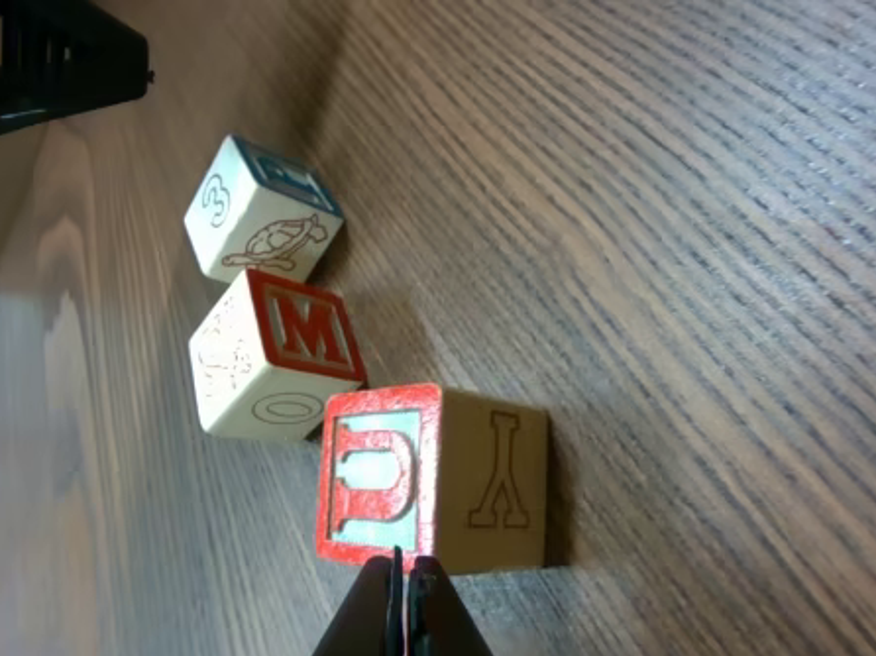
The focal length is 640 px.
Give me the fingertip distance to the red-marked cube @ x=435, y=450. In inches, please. approximately 0.8 inches
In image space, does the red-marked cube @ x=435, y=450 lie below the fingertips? no
